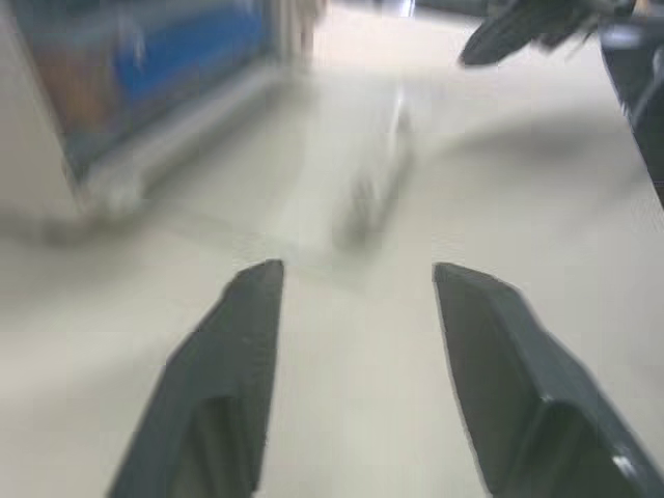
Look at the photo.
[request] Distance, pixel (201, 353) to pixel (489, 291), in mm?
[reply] 51 millimeters.
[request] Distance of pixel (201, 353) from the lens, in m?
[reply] 0.064 meters.
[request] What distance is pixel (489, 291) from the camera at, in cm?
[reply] 7.4 centimeters.
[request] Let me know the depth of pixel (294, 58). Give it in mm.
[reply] 407 millimeters.
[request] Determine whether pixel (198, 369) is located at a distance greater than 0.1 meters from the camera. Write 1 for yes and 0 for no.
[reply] 0
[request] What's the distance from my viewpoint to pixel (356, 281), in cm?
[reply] 19.7 centimeters.
